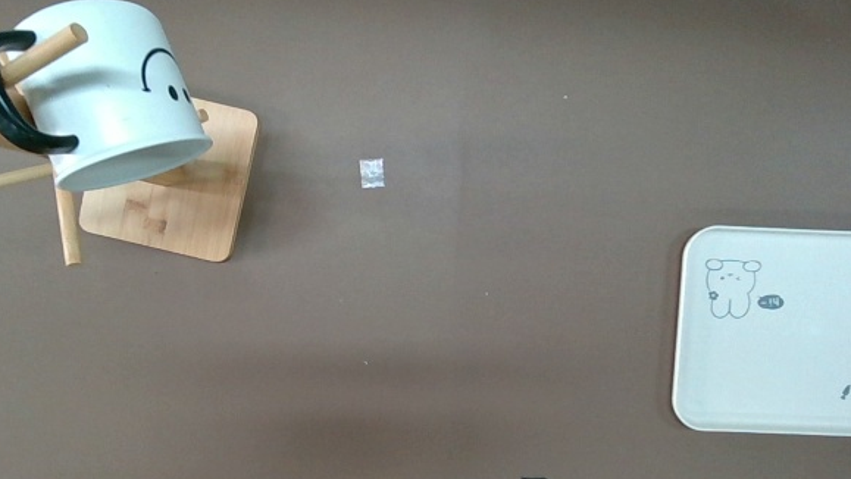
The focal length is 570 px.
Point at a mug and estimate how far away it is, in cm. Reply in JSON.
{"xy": [113, 110], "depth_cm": 30.9}
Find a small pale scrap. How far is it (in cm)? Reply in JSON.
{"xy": [372, 168], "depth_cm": 59.6}
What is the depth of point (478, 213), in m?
0.60
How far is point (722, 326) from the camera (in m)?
0.61
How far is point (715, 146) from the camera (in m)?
0.60
